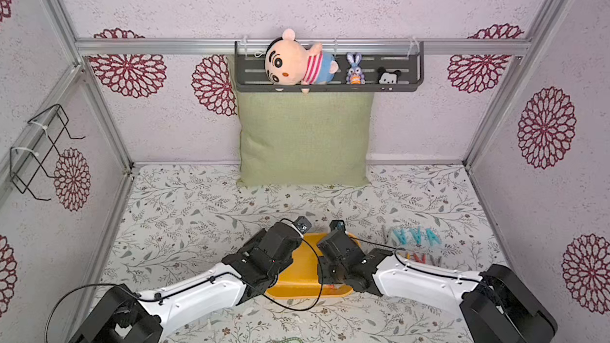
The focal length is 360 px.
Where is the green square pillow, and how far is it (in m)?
(290, 138), 1.031 m
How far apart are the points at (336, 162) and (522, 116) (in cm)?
54.0
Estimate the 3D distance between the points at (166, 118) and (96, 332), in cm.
82.3
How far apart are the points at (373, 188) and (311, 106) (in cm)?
36.9
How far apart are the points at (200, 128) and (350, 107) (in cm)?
49.8
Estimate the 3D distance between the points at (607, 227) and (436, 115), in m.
0.555
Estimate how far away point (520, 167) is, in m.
1.041
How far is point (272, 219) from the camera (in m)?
1.097
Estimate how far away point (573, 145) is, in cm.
86.5
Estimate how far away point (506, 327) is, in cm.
46.3
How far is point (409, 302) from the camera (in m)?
0.929
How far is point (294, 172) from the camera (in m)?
1.107
